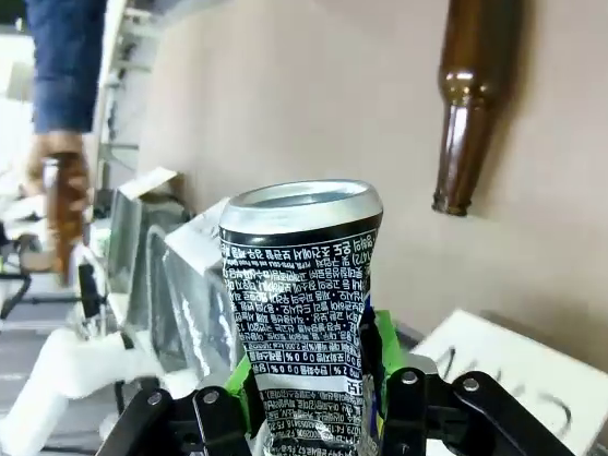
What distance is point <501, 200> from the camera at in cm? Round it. 26 cm.
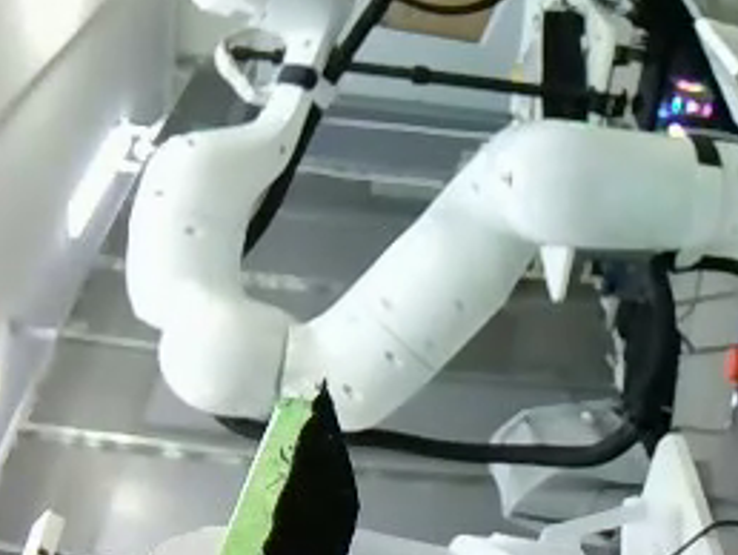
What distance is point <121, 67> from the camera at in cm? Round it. 503 cm.
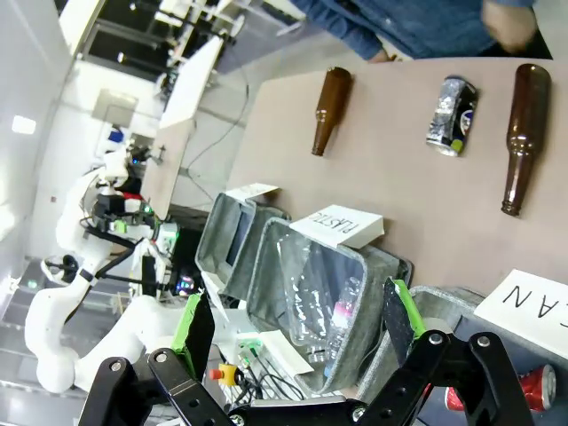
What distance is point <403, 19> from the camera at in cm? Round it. 45 cm.
